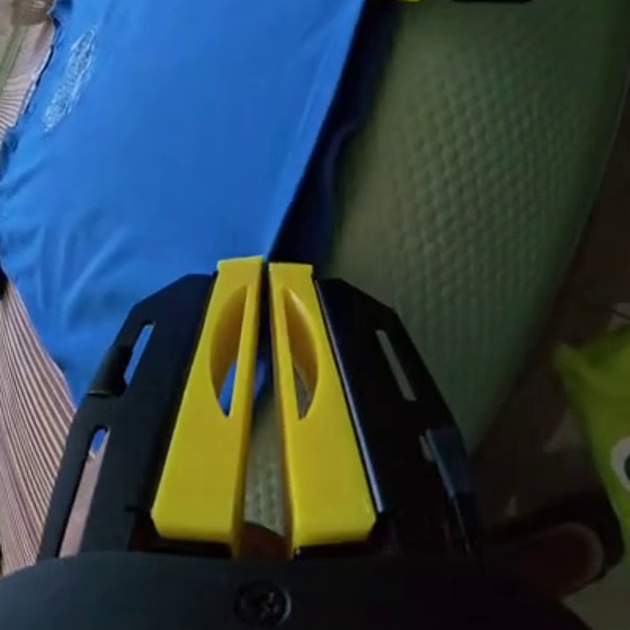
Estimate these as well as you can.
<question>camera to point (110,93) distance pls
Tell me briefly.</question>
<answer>Roughly 49.5 centimeters from the viewpoint.</answer>
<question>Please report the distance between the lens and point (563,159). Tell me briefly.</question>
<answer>Looks like 28.8 centimeters.</answer>
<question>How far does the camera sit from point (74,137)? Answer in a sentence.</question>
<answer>The camera is 55.9 centimeters from point (74,137).</answer>
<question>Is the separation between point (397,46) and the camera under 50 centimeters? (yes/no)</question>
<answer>yes</answer>
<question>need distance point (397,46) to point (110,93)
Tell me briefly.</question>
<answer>approx 42.3 centimeters</answer>
